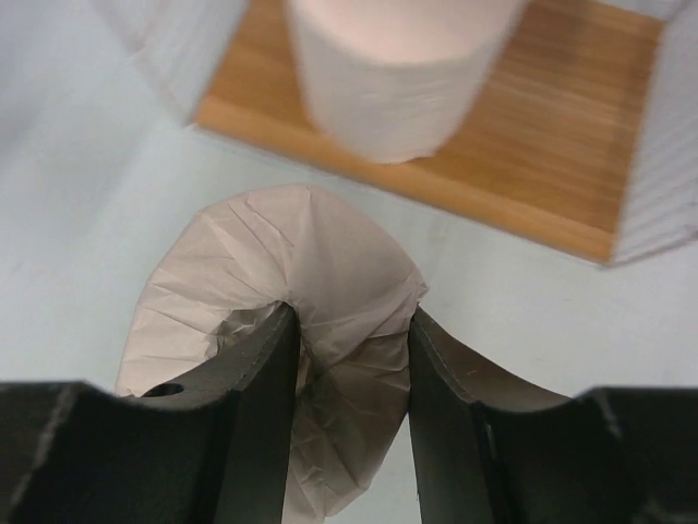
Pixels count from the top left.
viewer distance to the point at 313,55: 210 millimeters
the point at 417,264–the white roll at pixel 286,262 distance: 151 millimeters
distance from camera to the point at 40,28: 314 millimeters
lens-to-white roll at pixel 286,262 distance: 143 millimeters
